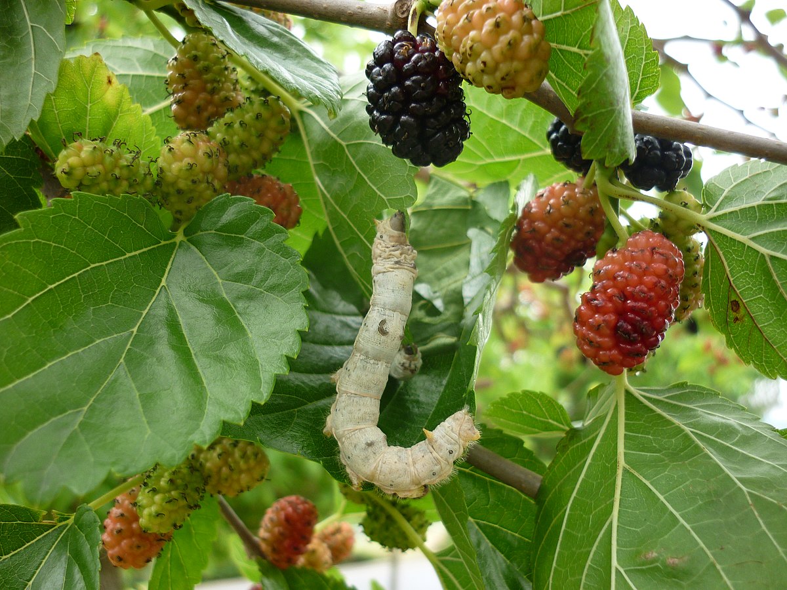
depth at the green unripe mulberry located at (102, 168) ... 8 inches
